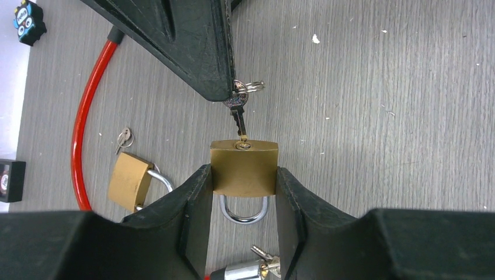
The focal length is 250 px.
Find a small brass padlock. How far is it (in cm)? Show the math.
Position in the image: (244, 160)
Edges: (211, 168), (276, 168)
Size in pixels = 276 - 211 = 65 px
Physical size ≈ 3.6 cm
Distance from the camera = focal length · physical size / size in pixels = 250 · 3.6 / 65 = 13.8 cm
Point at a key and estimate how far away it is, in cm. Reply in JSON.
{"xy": [124, 135], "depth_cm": 34.7}
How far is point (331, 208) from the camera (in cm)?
8.4
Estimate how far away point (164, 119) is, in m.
0.325
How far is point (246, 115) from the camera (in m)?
0.282
